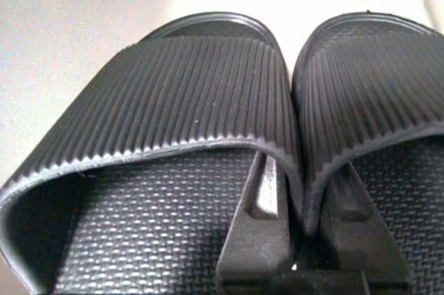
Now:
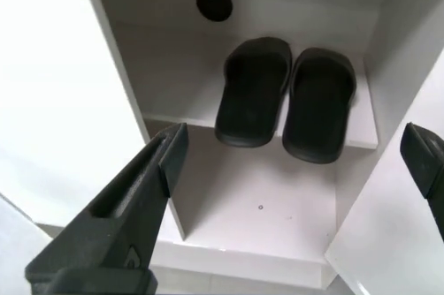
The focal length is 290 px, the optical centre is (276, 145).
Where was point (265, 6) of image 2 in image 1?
out of view
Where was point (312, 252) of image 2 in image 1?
out of view
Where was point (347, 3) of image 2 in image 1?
out of view
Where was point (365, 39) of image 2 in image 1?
out of view
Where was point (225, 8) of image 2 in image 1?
out of view
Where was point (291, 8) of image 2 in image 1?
out of view
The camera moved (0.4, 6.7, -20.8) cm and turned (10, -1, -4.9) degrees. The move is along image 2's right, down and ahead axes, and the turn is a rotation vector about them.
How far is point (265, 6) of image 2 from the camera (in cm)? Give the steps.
In image 1: out of view, so can't triangulate
Estimated depth ≈ 40.3 cm
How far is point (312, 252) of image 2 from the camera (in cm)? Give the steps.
In image 1: out of view, so can't triangulate
Estimated depth ≈ 43.6 cm
